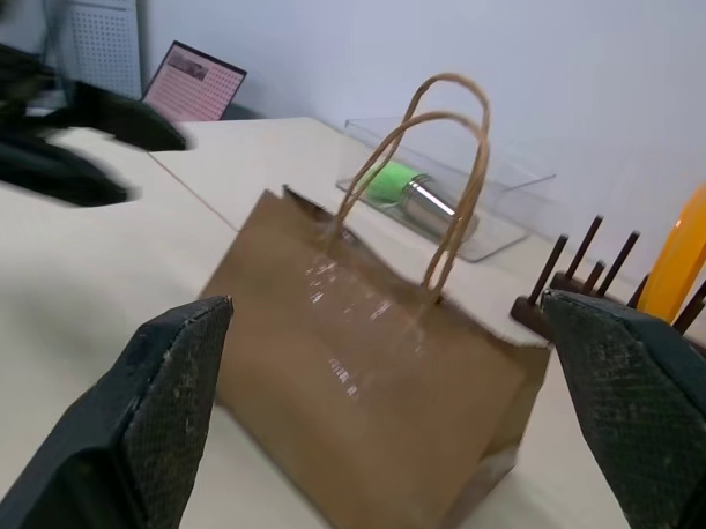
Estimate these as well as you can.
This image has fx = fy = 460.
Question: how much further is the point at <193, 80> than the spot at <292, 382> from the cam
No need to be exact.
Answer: The point at <193, 80> sits 730 mm further back.

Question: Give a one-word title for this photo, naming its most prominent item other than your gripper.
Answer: Bag

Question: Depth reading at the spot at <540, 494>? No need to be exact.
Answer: That's 281 mm.

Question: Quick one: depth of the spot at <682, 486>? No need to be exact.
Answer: It's about 64 mm away.

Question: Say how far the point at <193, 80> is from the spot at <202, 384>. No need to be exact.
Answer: Looks like 1036 mm.

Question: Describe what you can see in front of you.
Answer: A brown paper bag with twisted handles sits tilted in view on a pale tabletop, between two dark gripper fingers. Behind it are a clear tray holding a green and silver cylindrical object, a dark rack with upright pegs holding something yellow-orange, and a pink calendar-like stand. Another dark gripper-like shape reaches in from the upper left, and a plain pale wall fills the background.

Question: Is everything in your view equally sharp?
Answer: No, the dark gripper-like shape at the upper left is noticeably blurrier than the objects in the middle of the view.

